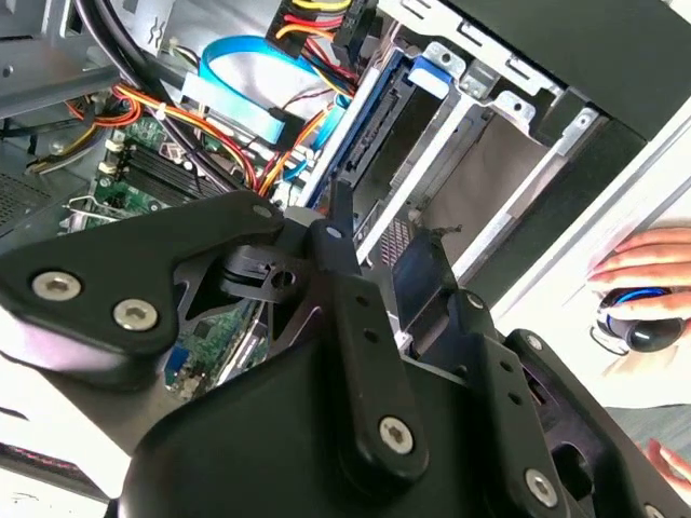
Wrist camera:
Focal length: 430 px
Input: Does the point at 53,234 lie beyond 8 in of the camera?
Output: yes
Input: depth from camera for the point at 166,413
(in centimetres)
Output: 6.7 cm
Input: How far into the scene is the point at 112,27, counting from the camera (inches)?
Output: 8.1 in
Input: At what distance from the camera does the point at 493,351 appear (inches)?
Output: 3.8 in
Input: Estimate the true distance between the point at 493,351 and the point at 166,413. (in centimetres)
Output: 6.8 cm
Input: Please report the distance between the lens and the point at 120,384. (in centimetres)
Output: 6.5 cm
